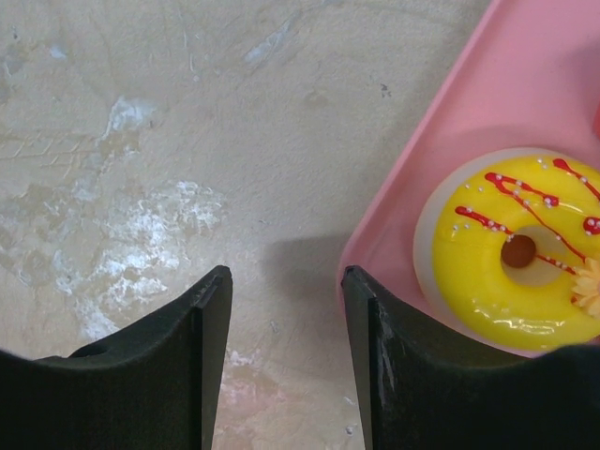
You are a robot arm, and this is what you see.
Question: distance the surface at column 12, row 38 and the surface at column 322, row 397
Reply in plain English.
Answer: Roughly 220mm in a straight line.

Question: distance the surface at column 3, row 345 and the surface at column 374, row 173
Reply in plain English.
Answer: Roughly 204mm in a straight line.

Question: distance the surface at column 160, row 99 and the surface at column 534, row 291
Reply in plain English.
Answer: Roughly 163mm in a straight line.

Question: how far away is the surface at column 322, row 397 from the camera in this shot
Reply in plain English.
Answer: Close to 173mm.

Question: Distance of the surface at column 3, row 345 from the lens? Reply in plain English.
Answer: About 203mm from the camera.

